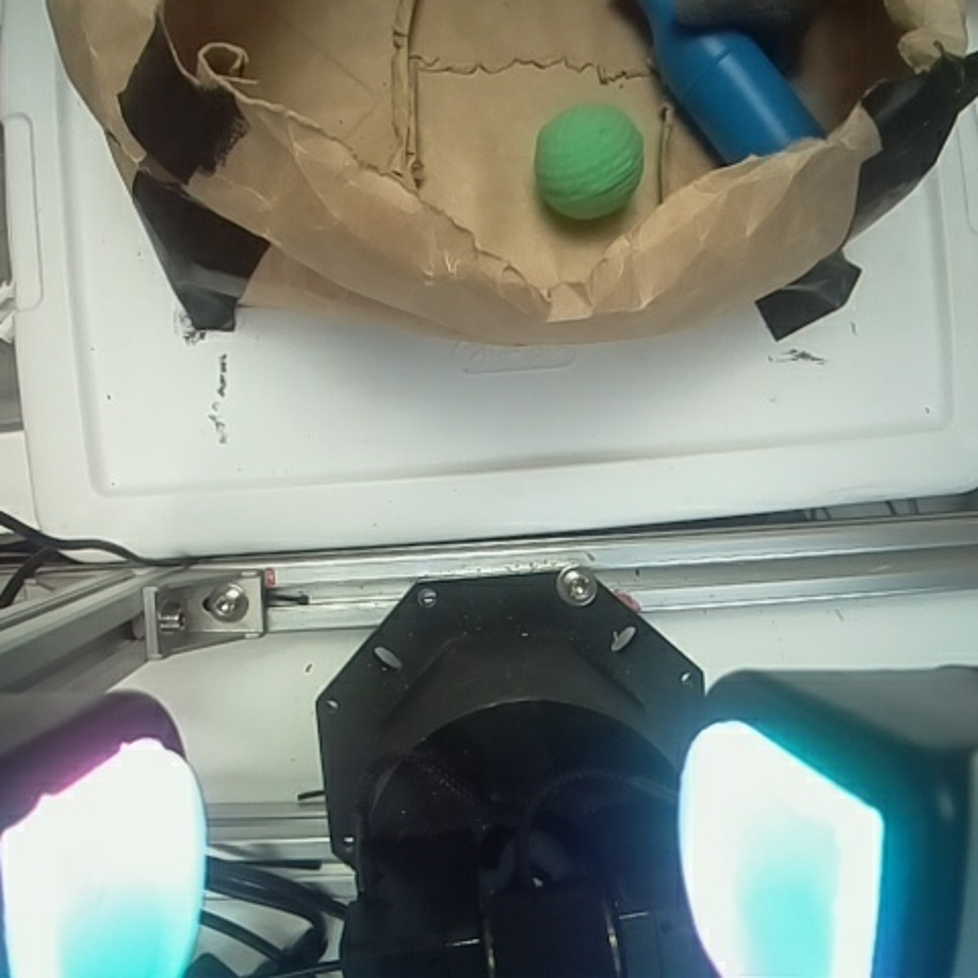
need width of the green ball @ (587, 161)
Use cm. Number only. 4.0
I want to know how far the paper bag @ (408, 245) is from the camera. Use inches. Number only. 6.2
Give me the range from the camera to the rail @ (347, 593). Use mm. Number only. 290
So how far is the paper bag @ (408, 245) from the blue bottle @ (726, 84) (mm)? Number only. 170
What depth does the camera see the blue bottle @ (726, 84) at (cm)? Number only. 23.8
